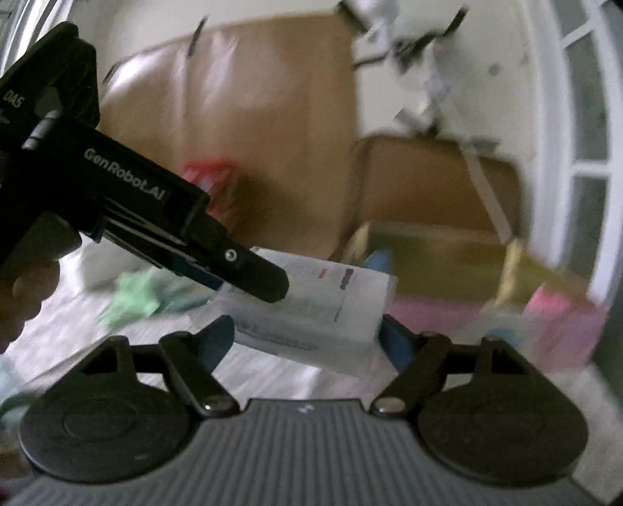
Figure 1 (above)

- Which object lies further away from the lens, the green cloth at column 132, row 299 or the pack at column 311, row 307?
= green cloth
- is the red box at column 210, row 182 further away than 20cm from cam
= Yes.
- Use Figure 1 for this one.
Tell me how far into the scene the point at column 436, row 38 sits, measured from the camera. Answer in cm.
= 44.1
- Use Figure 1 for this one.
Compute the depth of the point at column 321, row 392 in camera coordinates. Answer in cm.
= 20.9
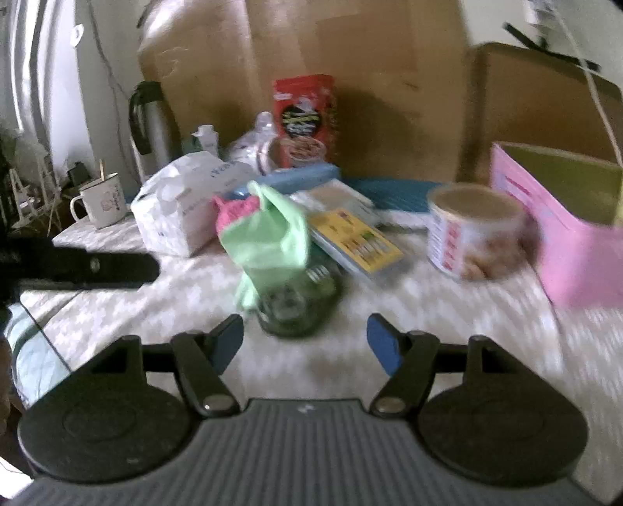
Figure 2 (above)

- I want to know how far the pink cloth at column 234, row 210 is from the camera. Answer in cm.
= 28.2
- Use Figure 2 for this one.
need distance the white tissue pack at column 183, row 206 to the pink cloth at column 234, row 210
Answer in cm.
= 7.2
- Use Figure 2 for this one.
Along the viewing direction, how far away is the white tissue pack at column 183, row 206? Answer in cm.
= 30.6
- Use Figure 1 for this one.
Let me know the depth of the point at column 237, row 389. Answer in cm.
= 21.0
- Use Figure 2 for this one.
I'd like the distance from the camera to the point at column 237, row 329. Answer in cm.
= 11.6
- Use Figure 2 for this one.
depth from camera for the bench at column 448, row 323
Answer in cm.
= 16.8
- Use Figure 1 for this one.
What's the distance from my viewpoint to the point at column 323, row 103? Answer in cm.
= 55.2
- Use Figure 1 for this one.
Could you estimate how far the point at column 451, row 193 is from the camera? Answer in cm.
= 51.0
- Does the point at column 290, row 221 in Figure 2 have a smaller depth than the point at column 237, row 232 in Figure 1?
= Yes.
